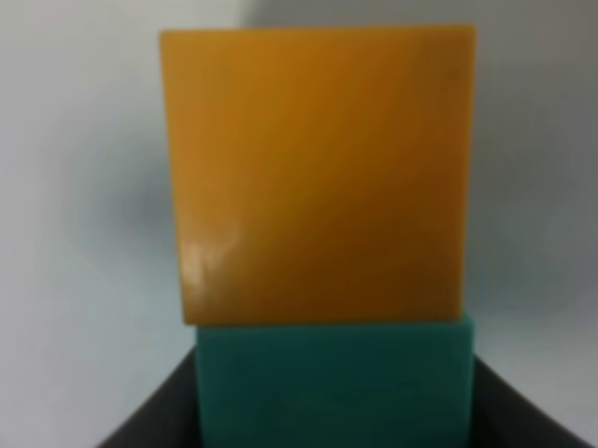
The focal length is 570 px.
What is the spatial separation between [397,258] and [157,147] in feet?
0.24

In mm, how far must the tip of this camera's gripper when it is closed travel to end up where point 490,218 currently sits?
54

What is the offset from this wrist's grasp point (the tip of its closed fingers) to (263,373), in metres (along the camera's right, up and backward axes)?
(-0.009, 0.005, 0.026)

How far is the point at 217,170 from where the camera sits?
0.09 metres

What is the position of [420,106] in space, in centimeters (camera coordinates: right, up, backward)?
(1.7, 1.7, -8.4)

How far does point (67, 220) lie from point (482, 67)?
0.349 feet

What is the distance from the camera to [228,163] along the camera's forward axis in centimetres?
8.6

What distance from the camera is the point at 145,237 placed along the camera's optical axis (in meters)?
0.15

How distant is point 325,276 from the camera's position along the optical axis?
0.297 ft

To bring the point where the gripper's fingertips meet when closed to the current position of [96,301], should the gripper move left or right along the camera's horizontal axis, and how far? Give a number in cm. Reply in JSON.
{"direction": "left", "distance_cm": 5.7}

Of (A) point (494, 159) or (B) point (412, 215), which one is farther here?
(A) point (494, 159)

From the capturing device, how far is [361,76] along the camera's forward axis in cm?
8.3

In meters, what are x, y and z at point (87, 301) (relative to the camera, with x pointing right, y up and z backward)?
(-0.057, -0.021, -0.153)

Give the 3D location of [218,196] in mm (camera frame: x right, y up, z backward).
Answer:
(-13, 4, -88)

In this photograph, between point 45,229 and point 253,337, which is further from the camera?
point 45,229

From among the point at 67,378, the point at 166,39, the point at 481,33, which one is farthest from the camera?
the point at 67,378

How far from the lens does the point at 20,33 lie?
134 mm

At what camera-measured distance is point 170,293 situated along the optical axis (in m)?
0.15

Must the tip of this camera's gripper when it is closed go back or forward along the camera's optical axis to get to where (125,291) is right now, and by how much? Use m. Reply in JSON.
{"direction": "forward", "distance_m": 0.030}

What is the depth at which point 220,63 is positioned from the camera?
8.2 cm

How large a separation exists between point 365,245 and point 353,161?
1.3 centimetres

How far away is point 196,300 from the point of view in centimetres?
9.1

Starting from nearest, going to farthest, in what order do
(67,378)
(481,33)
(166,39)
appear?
1. (166,39)
2. (481,33)
3. (67,378)

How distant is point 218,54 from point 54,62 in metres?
0.07

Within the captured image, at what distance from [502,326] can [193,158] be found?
0.09 m
